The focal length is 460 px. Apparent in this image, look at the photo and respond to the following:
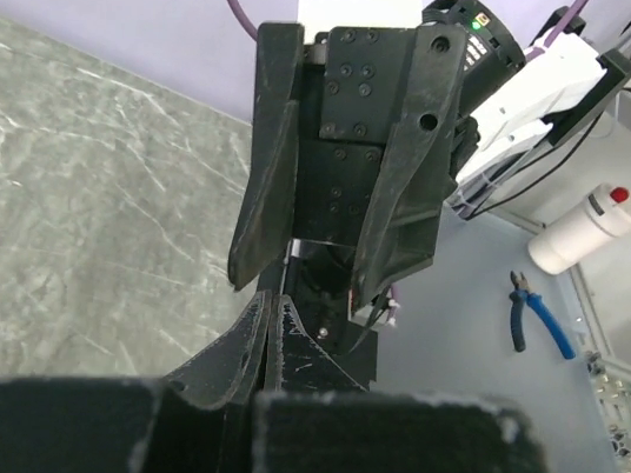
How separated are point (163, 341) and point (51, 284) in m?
0.12

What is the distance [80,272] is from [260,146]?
34.0 cm

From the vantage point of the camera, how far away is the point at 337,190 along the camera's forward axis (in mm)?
222

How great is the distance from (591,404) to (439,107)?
0.67 meters

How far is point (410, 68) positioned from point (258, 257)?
0.10m

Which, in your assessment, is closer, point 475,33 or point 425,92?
point 425,92

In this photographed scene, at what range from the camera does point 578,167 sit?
0.86 m

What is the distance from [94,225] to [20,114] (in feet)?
0.58

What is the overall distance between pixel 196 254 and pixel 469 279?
1.381ft

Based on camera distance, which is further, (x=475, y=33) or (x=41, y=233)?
(x=41, y=233)

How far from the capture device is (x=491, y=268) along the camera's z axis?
29.79 inches

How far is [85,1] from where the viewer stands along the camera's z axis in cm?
62.8

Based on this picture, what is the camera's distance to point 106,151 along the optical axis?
548mm

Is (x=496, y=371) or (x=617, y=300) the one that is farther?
(x=617, y=300)

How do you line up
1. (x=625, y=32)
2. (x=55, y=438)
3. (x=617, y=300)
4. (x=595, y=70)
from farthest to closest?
(x=617, y=300) → (x=625, y=32) → (x=595, y=70) → (x=55, y=438)

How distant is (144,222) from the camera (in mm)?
512

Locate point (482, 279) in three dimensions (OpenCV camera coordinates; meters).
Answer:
(0.259, 0.067, 0.729)

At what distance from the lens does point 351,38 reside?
0.20m

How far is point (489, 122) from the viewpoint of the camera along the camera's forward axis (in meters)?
0.38

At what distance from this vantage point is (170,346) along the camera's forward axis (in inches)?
17.35

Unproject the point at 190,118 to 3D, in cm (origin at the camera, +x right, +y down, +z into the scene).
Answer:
(-17.9, -16.8, 65.1)

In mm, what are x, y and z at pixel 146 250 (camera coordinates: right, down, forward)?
(-184, 15, 492)

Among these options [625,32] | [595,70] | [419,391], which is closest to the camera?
[595,70]
